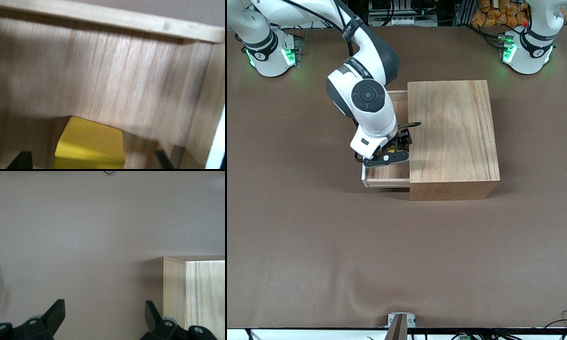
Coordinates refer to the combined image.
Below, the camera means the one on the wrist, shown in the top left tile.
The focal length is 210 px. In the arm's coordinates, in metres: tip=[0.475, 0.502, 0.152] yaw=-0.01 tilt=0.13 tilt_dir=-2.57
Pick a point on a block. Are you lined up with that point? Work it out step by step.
Block: at (86, 168)
Going straight down, the gripper lands at: (93, 153)
Gap right in the picture ~ 0.000 m
Gap up in the picture ~ 0.002 m
Picture right, in the arm's axes = (cos(yaw), sin(yaw)) = (cos(-0.01), sin(-0.01)) = (1.000, -0.010)
Picture up, in the arm's axes = (-sin(yaw), cos(yaw)) = (0.010, 1.000)
Move = gap right * picture right + gap up * picture up = 0.000 * (1.000, -0.010) + 0.002 * (0.010, 1.000) = (0.000, 0.002) m
Target = tip + move = (0.475, 0.502) + (0.000, 0.002) = (0.475, 0.504) m
Distance to move = sqrt(0.000**2 + 0.002**2) = 0.002 m
Lined up (within 0.02 m)? 0.002 < 0.02, so yes
